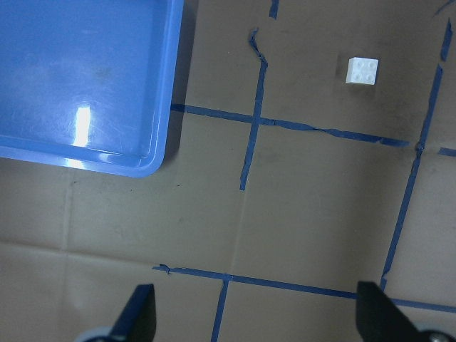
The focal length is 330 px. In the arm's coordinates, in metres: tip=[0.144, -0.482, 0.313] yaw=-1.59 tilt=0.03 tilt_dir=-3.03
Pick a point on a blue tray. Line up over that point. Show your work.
Blue tray: at (87, 65)
Where the gripper would land: (237, 184)
Error right in the image ≈ -0.201 m
Error up in the image ≈ 0.167 m
Image right, in the arm's axes = (cos(yaw), sin(yaw)) = (cos(-1.59), sin(-1.59)) = (-0.019, -1.000)
Image up, in the arm's axes = (-sin(yaw), cos(yaw)) = (1.000, -0.019)
Move = error right × image right + error up × image up = -0.201 × (-0.019, -1.000) + 0.167 × (1.000, -0.019) = (0.171, 0.198) m
New position = tip + move = (0.144, -0.482) + (0.171, 0.198) = (0.315, -0.284) m
Length of the move = √(0.171² + 0.198²) = 0.262 m
Lined up before moving (within 0.02 m)? 0.262 ≥ 0.02, so no
